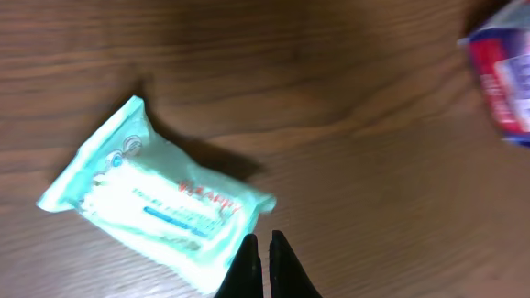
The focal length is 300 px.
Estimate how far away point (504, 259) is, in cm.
31.2
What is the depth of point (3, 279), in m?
0.185
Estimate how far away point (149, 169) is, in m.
0.175
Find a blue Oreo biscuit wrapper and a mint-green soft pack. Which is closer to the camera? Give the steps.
Blue Oreo biscuit wrapper: pixel (509, 45), depth ~ 25.1 cm
Mint-green soft pack: pixel (174, 209), depth ~ 17.9 cm
Compare the depths: 17.9 < 25.1
Closer to the camera: mint-green soft pack
